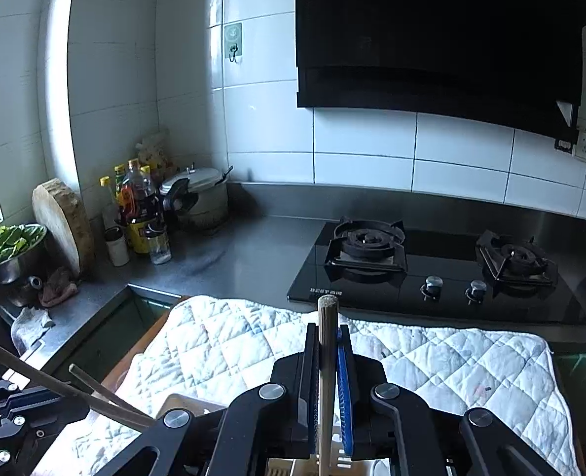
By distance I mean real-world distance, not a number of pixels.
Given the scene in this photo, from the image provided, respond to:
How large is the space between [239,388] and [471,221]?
2.818 ft

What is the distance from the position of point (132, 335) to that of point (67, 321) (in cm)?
20.7

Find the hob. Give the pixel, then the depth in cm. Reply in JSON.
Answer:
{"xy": [438, 286], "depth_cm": 60.7}

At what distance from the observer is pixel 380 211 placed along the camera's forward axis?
0.968 meters

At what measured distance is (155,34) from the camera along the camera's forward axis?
37.46 inches

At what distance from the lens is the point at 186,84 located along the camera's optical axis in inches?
39.80

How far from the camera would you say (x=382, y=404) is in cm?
7.1

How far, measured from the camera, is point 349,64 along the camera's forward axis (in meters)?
0.748

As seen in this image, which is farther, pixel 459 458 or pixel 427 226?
pixel 427 226

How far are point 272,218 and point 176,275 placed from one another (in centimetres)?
42.4

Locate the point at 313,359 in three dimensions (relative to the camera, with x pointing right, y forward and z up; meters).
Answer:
(0.007, 0.099, -0.042)

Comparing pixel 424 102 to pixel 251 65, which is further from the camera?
pixel 251 65

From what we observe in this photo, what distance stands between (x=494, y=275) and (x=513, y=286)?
0.062m

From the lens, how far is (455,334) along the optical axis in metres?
0.471

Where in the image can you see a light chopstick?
(325, 395)

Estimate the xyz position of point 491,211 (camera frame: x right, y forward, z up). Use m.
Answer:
(0.641, 0.836, 0.096)

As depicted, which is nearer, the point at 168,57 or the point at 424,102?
the point at 424,102

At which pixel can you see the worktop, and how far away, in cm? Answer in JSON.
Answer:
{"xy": [250, 256], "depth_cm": 83.2}

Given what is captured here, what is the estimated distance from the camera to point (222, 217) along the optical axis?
3.379ft

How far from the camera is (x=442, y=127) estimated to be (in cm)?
81.4
